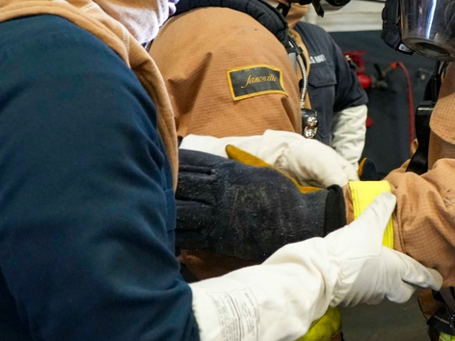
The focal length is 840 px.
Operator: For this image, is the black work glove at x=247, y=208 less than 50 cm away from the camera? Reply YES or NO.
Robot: NO
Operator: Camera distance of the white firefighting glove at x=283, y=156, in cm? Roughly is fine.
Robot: 120
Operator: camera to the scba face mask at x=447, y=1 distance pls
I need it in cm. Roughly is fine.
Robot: 118
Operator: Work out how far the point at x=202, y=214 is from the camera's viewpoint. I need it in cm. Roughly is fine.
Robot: 104
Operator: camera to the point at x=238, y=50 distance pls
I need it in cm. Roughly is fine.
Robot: 136
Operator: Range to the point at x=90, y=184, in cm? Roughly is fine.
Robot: 74
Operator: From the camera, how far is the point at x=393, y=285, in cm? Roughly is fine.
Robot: 101
